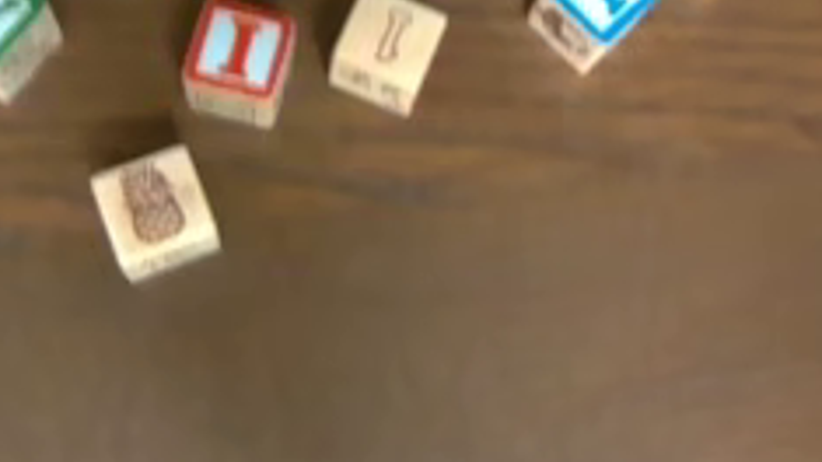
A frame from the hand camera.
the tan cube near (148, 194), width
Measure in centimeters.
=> 3.0 centimetres
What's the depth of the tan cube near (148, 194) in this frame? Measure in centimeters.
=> 34.5 centimetres
